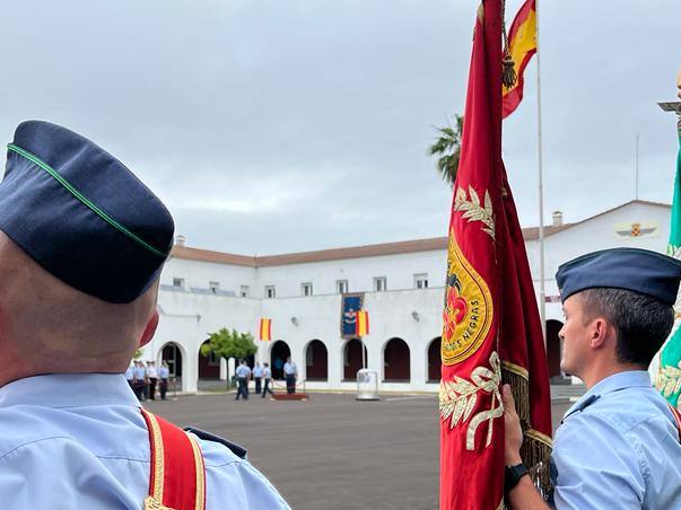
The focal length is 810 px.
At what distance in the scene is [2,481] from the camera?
41.7 inches

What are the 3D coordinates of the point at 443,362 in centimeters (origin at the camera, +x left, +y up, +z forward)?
(-35, -37, 278)

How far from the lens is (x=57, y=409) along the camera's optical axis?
1.22 meters

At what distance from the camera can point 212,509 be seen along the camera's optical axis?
51.5 inches

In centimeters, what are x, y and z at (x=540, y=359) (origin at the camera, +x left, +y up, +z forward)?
(-68, -36, 281)

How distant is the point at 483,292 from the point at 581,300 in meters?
0.30

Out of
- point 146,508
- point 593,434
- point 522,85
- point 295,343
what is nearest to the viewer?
point 146,508

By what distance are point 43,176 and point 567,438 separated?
1.66m

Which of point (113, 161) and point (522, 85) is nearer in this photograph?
point (113, 161)

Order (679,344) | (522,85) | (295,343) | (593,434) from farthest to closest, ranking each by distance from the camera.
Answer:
(295,343), (679,344), (522,85), (593,434)

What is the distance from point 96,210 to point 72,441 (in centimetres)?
35

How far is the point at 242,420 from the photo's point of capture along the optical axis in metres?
21.5

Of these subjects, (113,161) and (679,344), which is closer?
(113,161)

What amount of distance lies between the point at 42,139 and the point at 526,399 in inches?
73.6

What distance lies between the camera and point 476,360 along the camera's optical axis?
8.41ft

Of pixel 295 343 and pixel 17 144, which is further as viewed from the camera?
pixel 295 343

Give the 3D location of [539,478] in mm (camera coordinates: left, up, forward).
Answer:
(-631, -715, 2595)

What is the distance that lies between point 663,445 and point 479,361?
0.57m

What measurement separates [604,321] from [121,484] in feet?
5.62

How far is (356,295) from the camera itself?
48.0 metres

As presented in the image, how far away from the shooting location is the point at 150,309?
1422mm

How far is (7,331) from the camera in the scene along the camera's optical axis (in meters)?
1.23

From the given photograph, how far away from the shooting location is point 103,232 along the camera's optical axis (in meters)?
1.22
